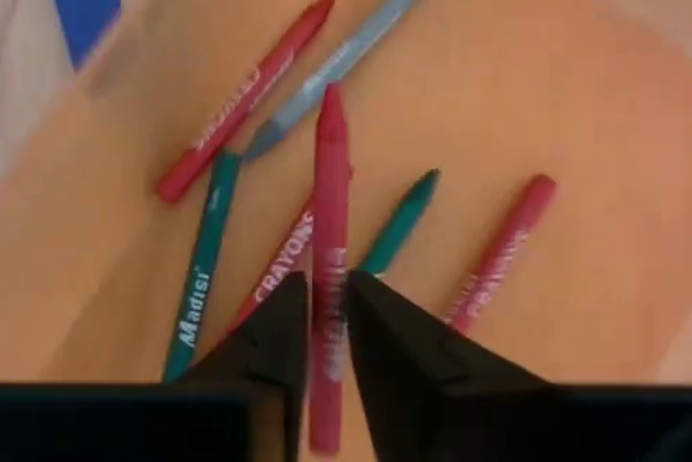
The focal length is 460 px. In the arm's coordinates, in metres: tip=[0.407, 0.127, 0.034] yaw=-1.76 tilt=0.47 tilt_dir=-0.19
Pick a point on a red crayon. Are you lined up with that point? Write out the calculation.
Red crayon: at (329, 209)
Going straight down, the gripper lands at: (324, 287)
Gap right in the picture ≈ 0.000 m
Gap up in the picture ≈ 0.017 m
Picture right, in the arm's axes = (cos(yaw), sin(yaw)) = (cos(-1.76), sin(-1.76)) = (-0.188, -0.982)
Picture up, in the arm's axes = (-sin(yaw), cos(yaw)) = (0.982, -0.188)
Move = gap right × picture right + gap up × picture up = 0.000 × (-0.188, -0.982) + 0.017 × (0.982, -0.188) = (0.017, -0.003) m
Target = tip + move = (0.407, 0.127) + (0.017, -0.003) = (0.424, 0.124) m
Distance to move = √(0.017² + (-0.003)²) = 0.017 m
Lined up (within 0.02 m)? 0.017 < 0.02, so yes
